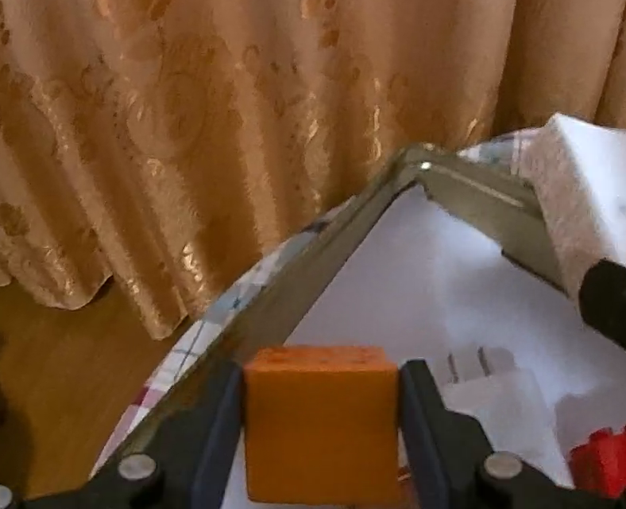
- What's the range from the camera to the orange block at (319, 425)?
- The orange block at (319, 425) sits about 11.5 cm away.
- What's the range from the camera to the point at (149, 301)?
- The point at (149, 301) sits about 77.1 cm away.
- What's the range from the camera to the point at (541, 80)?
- The point at (541, 80) sits about 32.8 cm away.
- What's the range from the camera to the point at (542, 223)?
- The point at (542, 223) sits about 18.8 cm away.
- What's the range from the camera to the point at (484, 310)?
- The point at (484, 310) sits about 19.0 cm away.
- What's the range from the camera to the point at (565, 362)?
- The point at (565, 362) sits about 17.8 cm away.
